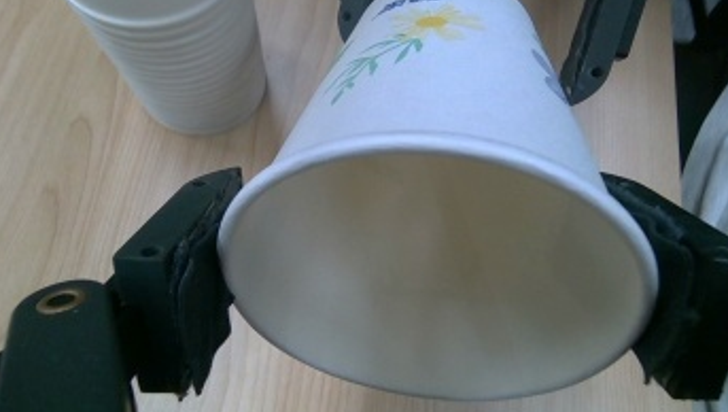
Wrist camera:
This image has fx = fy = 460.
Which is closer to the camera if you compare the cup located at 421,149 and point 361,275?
The cup located at 421,149 is nearer.
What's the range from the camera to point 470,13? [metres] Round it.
Roughly 0.08 metres from the viewpoint.
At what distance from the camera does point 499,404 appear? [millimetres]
I'd say 231 millimetres.
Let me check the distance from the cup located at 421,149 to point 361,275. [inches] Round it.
Just about 2 inches.
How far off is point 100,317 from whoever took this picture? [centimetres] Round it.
It's about 6 centimetres away.
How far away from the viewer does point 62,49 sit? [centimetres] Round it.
About 26 centimetres.
